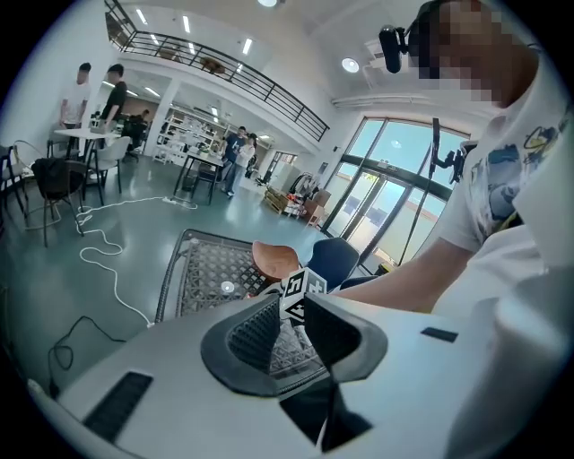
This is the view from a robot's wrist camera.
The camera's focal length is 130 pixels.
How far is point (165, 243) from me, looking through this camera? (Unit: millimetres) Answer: Its depth is about 1133 mm.
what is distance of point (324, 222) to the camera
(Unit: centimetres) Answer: About 422.9 cm.
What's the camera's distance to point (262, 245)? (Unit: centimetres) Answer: Roughly 62.8 cm.
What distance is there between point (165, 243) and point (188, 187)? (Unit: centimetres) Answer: Close to 166.9 cm.
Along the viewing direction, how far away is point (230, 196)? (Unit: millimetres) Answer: The camera is 3140 mm from point (230, 196).
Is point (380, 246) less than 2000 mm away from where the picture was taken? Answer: Nope
